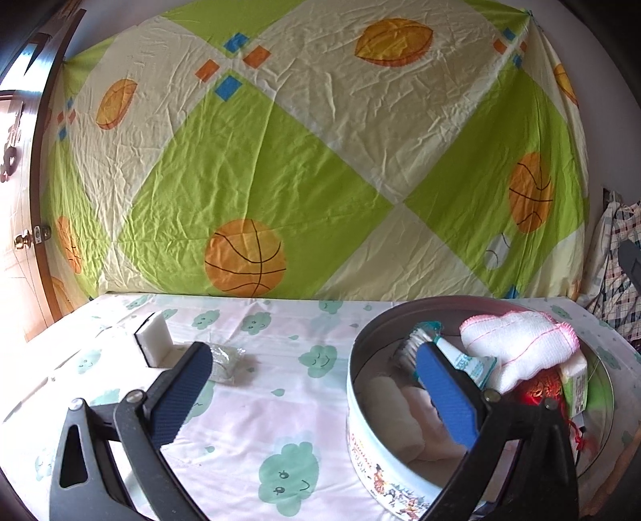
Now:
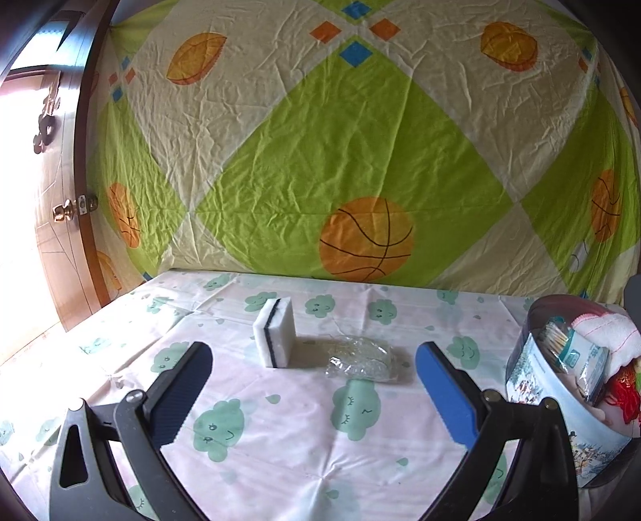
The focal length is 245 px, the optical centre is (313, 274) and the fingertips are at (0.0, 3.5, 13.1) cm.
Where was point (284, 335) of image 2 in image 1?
[149, 340]
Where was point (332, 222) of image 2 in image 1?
[212, 245]
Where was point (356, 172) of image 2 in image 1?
[225, 198]
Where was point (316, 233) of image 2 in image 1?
[201, 255]
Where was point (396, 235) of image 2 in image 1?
[267, 251]
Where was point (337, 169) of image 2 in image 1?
[210, 197]
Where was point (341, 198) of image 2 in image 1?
[215, 223]
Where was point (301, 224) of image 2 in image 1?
[189, 248]
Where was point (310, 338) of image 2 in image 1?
[184, 345]
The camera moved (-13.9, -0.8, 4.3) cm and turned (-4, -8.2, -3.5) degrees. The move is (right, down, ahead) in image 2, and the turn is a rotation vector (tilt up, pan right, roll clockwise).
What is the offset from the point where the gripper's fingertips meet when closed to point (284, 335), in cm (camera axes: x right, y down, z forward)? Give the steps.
In image 1: (149, 340)
Lens distortion: too large to triangulate
Depth ≈ 23.1 cm
Right of the camera ≈ -2.8 cm
Down from the camera ≈ 6.0 cm
Offset = (right, down, depth) - fingertips = (-2.8, 6.0, 23.1) - (0.0, 3.5, 13.1) = (-2.8, 2.5, 10.0) cm
Would the fingertips close on that exact spot? no
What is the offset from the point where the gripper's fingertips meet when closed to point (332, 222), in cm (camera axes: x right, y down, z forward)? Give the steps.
In image 1: (212, 245)
Lens distortion: too large to triangulate
Depth ≈ 36.1 cm
Right of the camera ≈ 2.9 cm
Down from the camera ≈ -7.8 cm
Offset = (right, down, depth) - fingertips = (2.9, -7.8, 36.1) - (0.0, 3.5, 13.1) = (2.9, -11.3, 23.0) cm
Would the fingertips close on that exact spot? no
